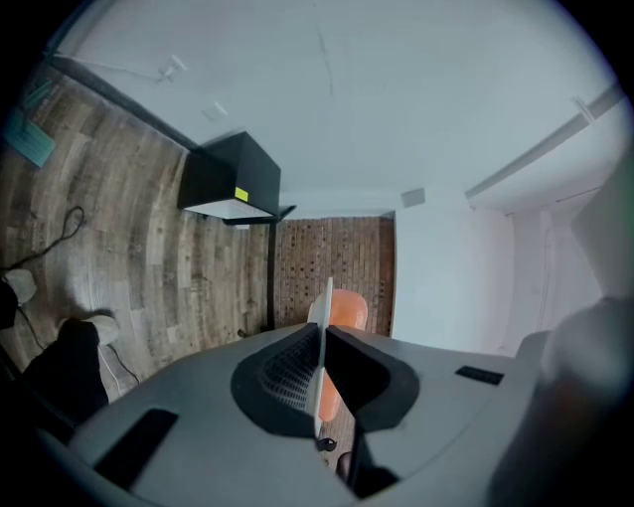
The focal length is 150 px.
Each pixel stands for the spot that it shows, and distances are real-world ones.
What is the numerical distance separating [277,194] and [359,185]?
723 mm

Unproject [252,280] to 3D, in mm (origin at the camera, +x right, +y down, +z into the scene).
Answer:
(-657, 281, 1455)

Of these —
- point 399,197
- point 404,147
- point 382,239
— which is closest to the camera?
point 404,147

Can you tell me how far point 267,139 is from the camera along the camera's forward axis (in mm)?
687

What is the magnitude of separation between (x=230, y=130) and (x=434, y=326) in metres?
2.241

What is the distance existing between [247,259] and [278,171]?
2.845 ft

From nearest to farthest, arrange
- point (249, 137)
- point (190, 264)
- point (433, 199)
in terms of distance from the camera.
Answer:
point (249, 137) < point (190, 264) < point (433, 199)

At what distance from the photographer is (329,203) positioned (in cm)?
142.9

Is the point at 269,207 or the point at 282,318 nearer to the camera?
the point at 269,207

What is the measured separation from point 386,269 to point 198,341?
5.720 ft

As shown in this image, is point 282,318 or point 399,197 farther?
point 282,318

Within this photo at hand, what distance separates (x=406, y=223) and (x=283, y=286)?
4.850 ft

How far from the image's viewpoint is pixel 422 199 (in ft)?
3.652

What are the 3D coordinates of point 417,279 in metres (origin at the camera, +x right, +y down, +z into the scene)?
(0.967, 0.255, 1.268)

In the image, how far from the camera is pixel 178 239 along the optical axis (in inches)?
27.30

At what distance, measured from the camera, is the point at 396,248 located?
4.407 feet

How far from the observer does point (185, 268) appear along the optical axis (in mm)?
746

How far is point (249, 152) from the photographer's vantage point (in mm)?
618

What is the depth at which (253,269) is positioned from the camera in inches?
57.81

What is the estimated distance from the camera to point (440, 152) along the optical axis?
645mm

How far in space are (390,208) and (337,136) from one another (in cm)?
89.4

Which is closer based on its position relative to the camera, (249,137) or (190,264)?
(249,137)

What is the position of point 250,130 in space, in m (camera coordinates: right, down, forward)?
(-0.343, -0.637, 0.608)
